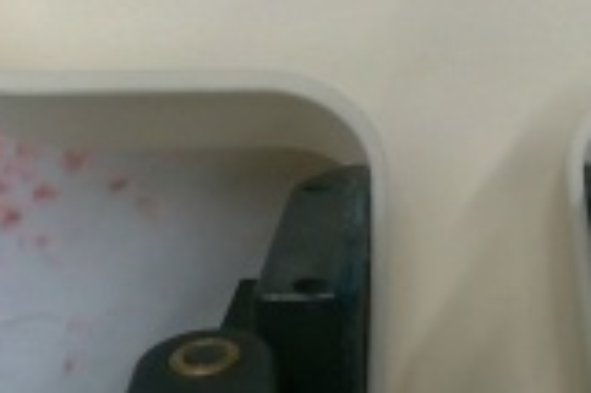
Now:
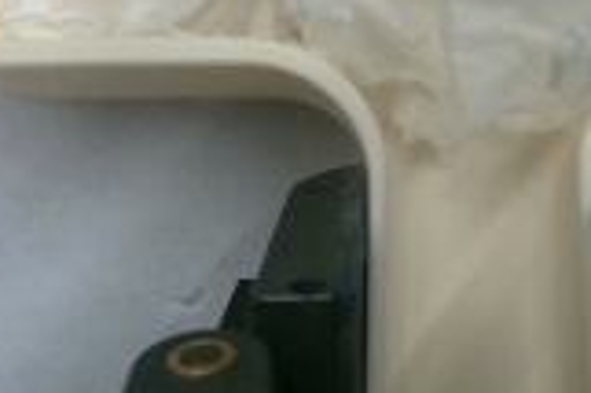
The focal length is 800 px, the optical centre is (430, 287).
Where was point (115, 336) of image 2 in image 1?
hidden
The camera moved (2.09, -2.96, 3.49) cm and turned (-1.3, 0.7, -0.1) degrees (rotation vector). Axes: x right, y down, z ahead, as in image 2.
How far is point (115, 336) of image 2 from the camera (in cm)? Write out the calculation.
In image 1: hidden, so can't triangulate
Estimated depth ≈ 10.7 cm
